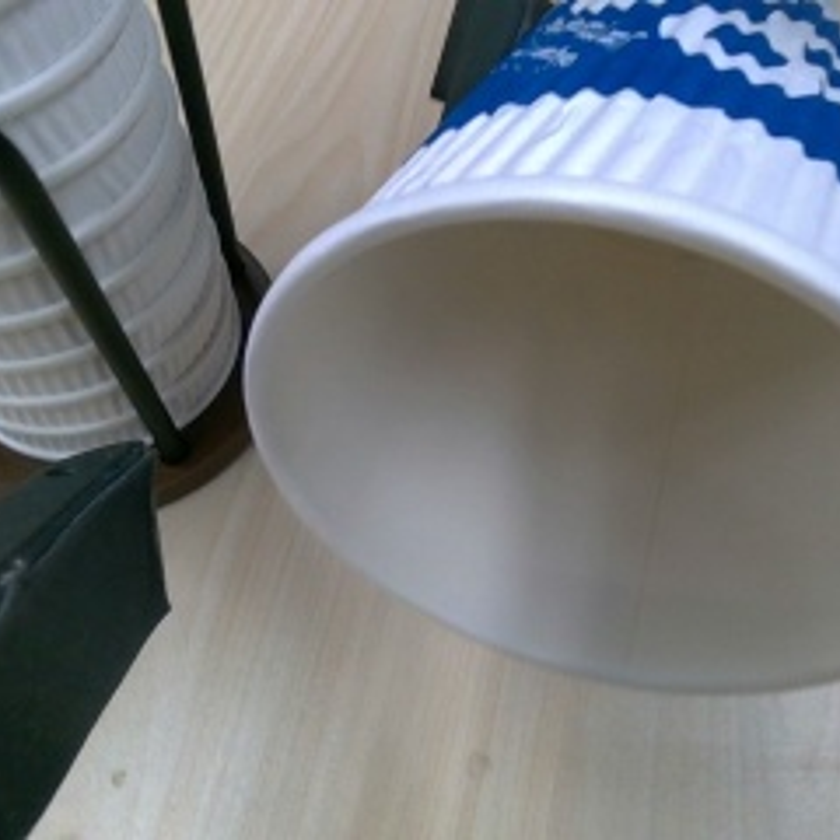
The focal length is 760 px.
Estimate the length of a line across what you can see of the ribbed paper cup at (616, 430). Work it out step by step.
True size ≈ 7.8 cm
Endpoints: (501, 69), (698, 686)
Apparent size = √((698 - 501)² + (686 - 69)²) = 648 px
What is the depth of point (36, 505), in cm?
7.5
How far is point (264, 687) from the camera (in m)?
0.188
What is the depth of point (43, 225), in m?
0.125
